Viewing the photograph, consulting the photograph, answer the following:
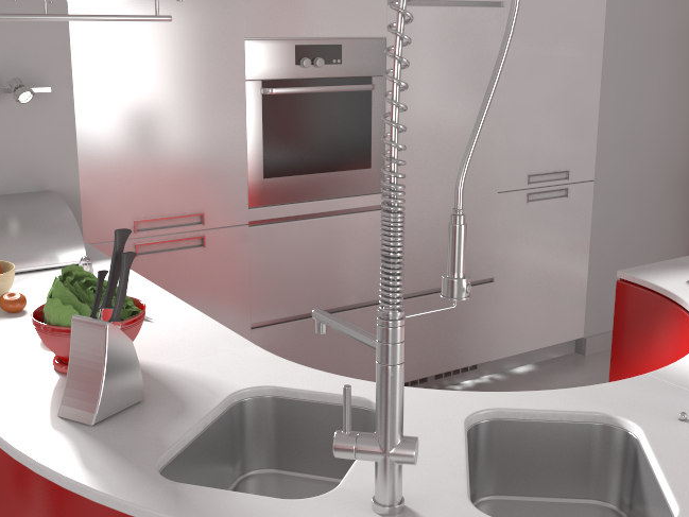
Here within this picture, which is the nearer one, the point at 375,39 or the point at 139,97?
the point at 139,97

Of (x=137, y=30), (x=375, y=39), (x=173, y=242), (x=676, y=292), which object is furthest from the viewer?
(x=375, y=39)

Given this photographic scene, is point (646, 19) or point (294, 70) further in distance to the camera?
point (646, 19)

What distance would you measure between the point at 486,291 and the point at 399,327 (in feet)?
9.37

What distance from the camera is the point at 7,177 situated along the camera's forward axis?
291 cm

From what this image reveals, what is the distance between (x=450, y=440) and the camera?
163 centimetres

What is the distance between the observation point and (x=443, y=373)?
13.6 feet

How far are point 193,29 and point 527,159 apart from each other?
1.64 metres

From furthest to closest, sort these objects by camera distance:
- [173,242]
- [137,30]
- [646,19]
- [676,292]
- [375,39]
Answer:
[646,19], [375,39], [173,242], [137,30], [676,292]

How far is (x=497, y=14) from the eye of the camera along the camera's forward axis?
383cm

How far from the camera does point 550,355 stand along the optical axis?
4.51m

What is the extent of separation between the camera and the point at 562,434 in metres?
1.76

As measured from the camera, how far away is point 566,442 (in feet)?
5.79

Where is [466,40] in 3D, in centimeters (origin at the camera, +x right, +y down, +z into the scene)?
(49, -88, 377)

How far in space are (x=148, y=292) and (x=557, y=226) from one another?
7.66 ft

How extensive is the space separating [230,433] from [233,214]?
1613mm

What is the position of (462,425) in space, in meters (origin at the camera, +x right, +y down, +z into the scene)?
(0.21, 0.30, 1.69)

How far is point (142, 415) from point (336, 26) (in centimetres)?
206

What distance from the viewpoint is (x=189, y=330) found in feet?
7.23

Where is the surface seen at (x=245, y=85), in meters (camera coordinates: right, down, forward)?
(-0.34, -0.60, 3.28)

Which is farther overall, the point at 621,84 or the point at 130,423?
the point at 621,84

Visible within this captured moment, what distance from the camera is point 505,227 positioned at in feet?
13.5

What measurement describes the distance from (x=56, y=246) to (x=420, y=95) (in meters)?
1.61
